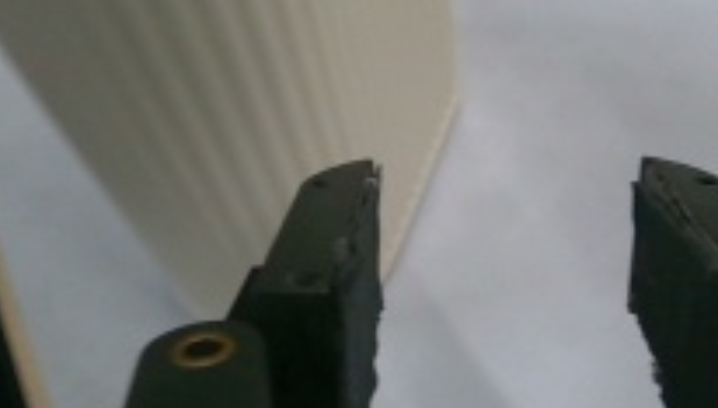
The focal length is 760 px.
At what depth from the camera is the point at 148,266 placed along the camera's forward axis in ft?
0.626

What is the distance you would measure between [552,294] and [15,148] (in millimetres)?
152

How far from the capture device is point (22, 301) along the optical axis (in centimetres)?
19.1

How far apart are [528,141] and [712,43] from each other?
62 millimetres

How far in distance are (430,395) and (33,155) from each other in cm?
13.1

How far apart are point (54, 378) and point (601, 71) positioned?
0.508 ft

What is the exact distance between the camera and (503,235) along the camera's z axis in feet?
0.584

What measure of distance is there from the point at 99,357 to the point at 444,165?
0.092 m

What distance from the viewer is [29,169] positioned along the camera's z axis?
21.5cm

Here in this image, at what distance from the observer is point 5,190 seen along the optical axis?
21.3 centimetres

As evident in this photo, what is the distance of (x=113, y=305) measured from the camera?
186 millimetres

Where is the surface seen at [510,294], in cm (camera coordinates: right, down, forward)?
(3.4, 2.0, 16.9)

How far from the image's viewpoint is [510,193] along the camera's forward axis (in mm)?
184

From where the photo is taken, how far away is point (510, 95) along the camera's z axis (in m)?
0.201

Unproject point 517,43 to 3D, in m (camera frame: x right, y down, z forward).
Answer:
(0.046, -0.046, 0.212)

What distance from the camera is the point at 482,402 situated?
0.157 meters

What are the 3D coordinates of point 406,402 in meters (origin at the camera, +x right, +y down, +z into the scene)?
(0.010, 0.041, 0.160)

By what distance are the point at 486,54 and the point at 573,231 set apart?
0.206 feet
